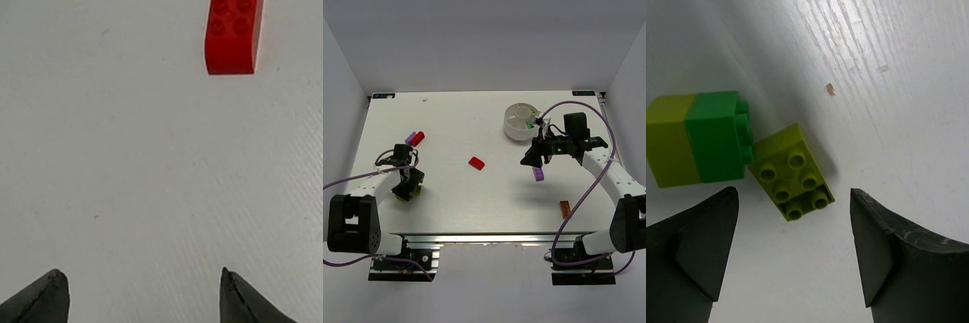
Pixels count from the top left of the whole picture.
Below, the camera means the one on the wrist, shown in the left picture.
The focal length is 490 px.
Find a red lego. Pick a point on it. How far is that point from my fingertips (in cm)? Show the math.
Where the fingertips would meet: pixel (143, 282), depth ≈ 14.9 cm
Red lego: pixel (235, 30), depth ≈ 31.6 cm
Ahead = object depth - fingertip depth = 31.6 - 14.9 = 16.7 cm
Right of the fingertips ≈ 5.3 cm
Down from the fingertips ≈ -14.5 cm
Straight-line distance = sqrt(ahead^2 + right^2 + down^2) = sqrt(16.7^2 + 5.3^2 + (-14.5)^2) = 22.7 cm
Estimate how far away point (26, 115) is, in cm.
39.0
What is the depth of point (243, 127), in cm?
32.2
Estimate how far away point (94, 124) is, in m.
0.365
